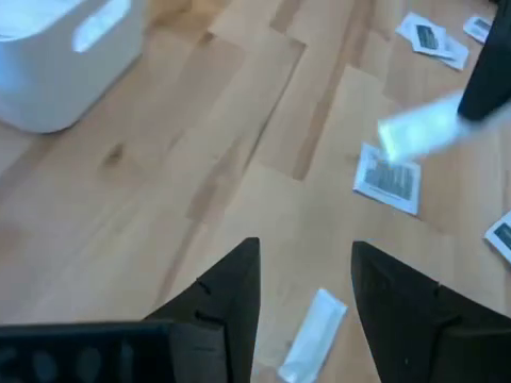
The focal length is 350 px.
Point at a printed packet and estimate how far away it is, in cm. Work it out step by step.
Location: (390, 180)
Opposite edges: (357, 166), (420, 191)
Apparent size = sqrt((420 - 357)^2 + (191 - 166)^2) = 68 px
True size: about 5.8 cm
Depth = focal length * true size / apparent size = 350 * 5.8 / 68 = 29.9 cm
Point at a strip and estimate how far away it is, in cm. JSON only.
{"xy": [313, 332], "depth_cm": 21.1}
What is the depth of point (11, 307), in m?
0.176
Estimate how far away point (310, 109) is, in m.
0.301
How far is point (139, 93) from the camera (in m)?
0.261
